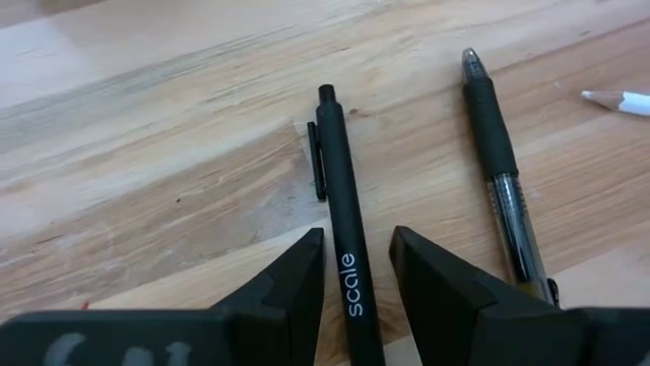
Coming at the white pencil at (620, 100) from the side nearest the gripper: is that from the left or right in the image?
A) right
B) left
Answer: B
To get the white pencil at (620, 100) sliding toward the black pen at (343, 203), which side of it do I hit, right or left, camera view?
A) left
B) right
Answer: B
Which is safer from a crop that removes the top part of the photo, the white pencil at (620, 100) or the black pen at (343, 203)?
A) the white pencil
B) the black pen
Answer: B
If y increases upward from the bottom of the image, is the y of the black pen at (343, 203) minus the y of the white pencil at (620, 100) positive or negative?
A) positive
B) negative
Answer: B
